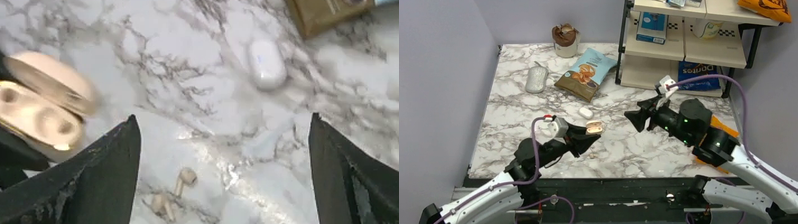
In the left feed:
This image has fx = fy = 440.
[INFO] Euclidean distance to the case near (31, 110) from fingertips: 5.1 inches
